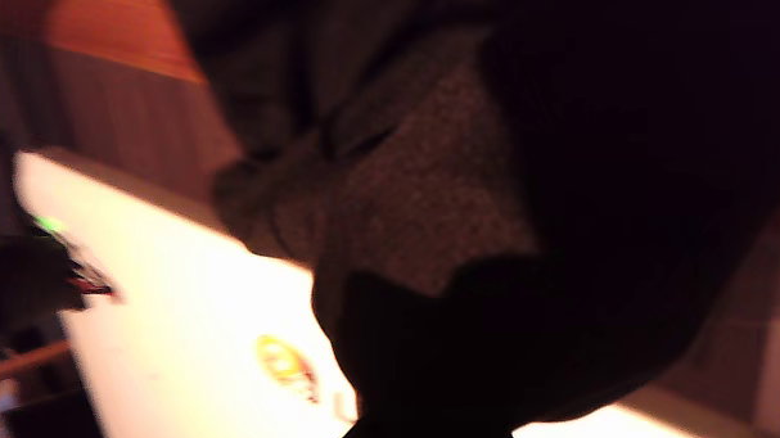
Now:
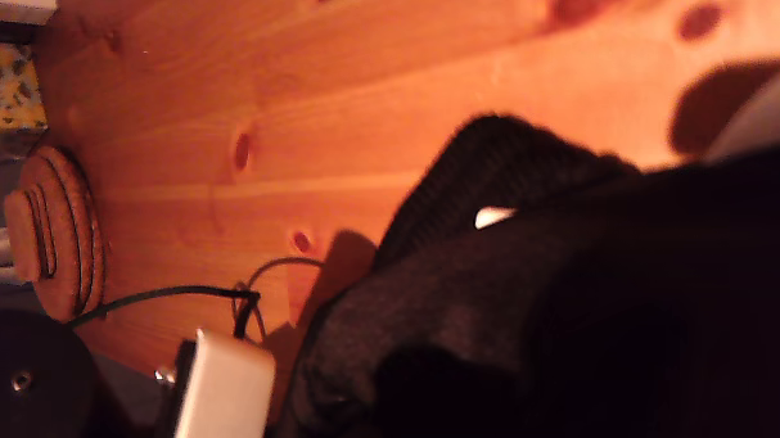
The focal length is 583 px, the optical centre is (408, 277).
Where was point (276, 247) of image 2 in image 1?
out of view
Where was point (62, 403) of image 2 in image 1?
out of view
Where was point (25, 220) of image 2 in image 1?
out of view
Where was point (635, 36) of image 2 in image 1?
out of view
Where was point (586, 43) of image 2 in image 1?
out of view
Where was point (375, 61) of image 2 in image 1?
out of view
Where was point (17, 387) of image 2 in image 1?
out of view
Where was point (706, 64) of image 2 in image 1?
out of view
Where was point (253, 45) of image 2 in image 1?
out of view
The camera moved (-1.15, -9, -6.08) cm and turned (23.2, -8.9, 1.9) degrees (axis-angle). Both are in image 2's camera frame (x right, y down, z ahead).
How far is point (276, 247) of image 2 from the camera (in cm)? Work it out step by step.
In image 1: out of view, so can't triangulate
Estimated depth: about 40.2 cm
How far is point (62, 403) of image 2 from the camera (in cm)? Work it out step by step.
In image 1: out of view, so can't triangulate
Estimated depth: about 16.6 cm
